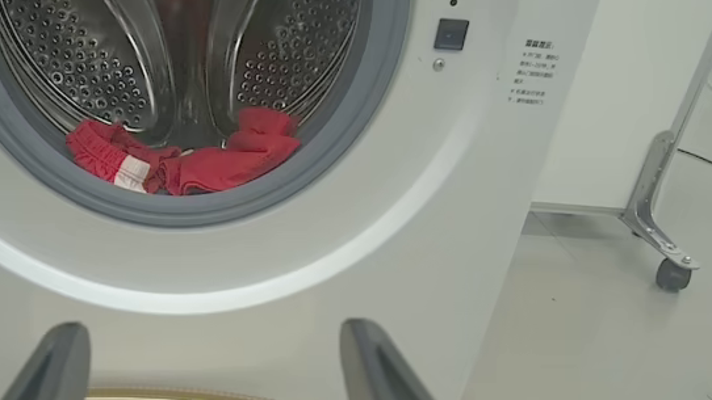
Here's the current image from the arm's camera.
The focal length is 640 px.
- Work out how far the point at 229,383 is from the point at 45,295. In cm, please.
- About 18.3 cm apart.
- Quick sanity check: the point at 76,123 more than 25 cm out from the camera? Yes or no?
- yes
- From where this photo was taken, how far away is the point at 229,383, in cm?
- I'd estimate 56.0 cm.
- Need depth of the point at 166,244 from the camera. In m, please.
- Depth: 0.509 m.
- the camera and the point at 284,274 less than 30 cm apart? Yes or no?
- no
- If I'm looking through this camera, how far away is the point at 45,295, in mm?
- The camera is 480 mm from the point at 45,295.
